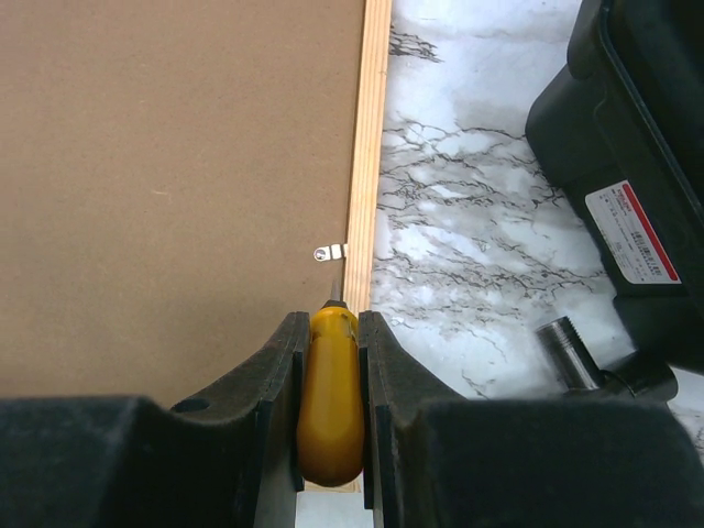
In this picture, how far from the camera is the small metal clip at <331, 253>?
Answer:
Approximately 25.2cm
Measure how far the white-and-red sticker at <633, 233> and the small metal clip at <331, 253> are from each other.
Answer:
Approximately 15.8cm
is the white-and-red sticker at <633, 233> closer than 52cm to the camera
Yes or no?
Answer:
Yes
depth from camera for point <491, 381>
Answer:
Approximately 25.4cm
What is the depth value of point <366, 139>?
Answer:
Approximately 25.2cm
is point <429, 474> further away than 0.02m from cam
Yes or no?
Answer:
Yes
